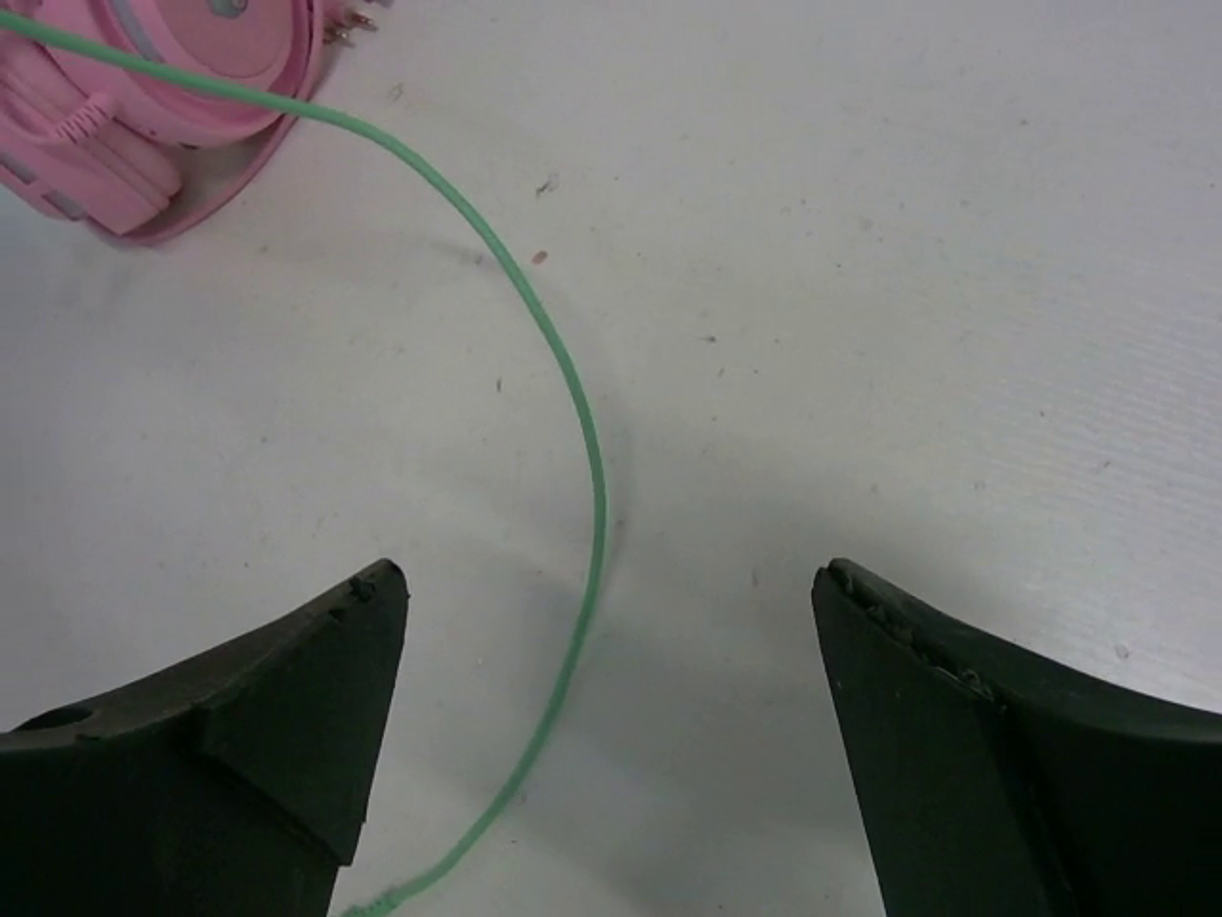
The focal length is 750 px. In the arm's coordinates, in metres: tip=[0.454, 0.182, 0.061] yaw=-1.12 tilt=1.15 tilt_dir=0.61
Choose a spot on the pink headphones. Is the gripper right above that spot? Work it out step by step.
Pink headphones: at (86, 125)
Where the gripper would land: (699, 610)
Error right in the image ≈ -0.193 m
Error up in the image ≈ 0.167 m
Image right, in the arm's axes = (cos(yaw), sin(yaw)) = (cos(-1.12), sin(-1.12)) = (0.436, -0.900)
Image up, in the arm's axes = (-sin(yaw), cos(yaw)) = (0.900, 0.436)
Move = error right · image right + error up · image up = -0.193 · (0.436, -0.900) + 0.167 · (0.900, 0.436) = (0.066, 0.247) m
Target = tip + move = (0.454, 0.182) + (0.066, 0.247) = (0.520, 0.429) m
Length of the move = √(0.066² + 0.247²) = 0.256 m
Lined up (within 0.02 m)? 0.256 ≥ 0.02, so no
